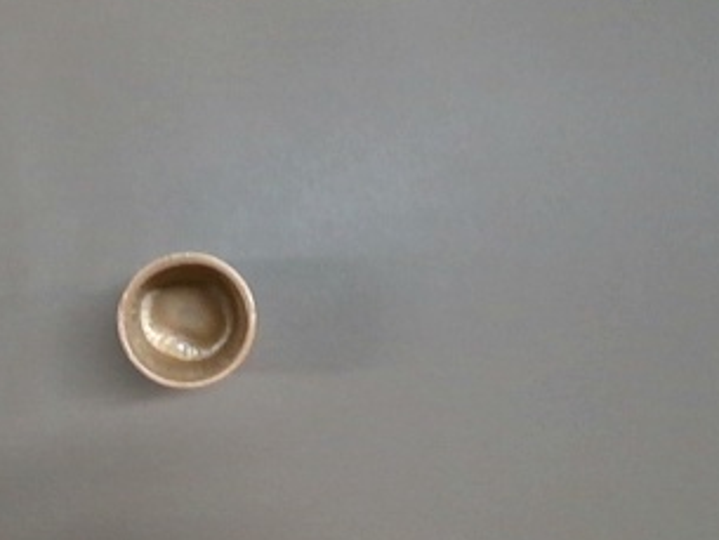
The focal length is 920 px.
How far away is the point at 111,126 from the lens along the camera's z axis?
2.126 ft

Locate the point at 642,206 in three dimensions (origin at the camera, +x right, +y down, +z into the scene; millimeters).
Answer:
(211, -48, 719)

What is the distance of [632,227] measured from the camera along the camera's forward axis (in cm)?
71.7

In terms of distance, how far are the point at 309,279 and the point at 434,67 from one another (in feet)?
0.603

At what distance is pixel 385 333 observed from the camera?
0.683 meters

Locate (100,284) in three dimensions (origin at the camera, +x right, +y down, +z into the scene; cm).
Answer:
(-18.8, 1.0, 64.6)

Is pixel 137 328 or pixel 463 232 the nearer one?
pixel 137 328

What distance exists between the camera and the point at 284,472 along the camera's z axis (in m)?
0.668

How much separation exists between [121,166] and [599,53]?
0.369 metres

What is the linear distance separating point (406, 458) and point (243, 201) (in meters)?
0.225

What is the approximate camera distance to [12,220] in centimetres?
63.5

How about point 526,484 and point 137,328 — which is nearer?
point 137,328

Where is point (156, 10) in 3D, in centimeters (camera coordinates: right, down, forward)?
(-14.9, -19.0, 65.4)

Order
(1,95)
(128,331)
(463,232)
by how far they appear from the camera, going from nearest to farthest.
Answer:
(128,331)
(1,95)
(463,232)

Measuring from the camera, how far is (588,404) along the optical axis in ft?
2.327

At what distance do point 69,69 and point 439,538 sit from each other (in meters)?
0.440

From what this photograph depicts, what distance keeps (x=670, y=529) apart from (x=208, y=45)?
1.647 ft

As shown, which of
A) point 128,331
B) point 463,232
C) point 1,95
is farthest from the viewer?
point 463,232

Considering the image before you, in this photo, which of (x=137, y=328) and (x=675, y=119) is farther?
(x=675, y=119)

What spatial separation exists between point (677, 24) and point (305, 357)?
0.380 metres

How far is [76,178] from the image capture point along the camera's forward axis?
64.3 centimetres

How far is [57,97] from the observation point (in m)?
0.641

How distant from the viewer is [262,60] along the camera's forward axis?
0.668 metres
